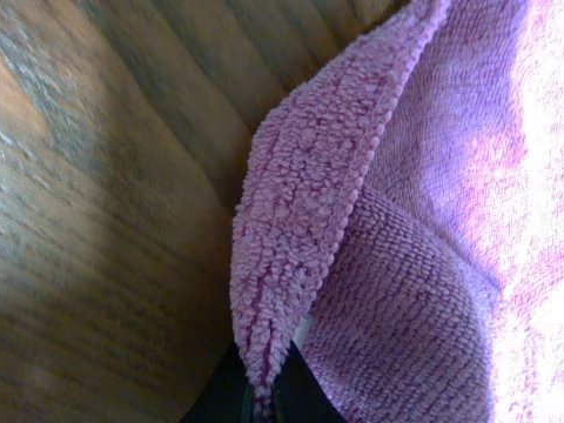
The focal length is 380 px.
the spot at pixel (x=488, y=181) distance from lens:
4.7 inches
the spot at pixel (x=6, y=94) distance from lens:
2.4 inches
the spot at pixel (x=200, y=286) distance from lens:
3.5 inches
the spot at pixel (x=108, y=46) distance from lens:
2.7 inches
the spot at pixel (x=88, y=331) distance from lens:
3.0 inches
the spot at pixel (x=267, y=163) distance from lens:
2.9 inches
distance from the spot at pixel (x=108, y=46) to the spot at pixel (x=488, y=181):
4.3 inches
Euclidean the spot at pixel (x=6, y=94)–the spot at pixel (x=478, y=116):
4.5 inches
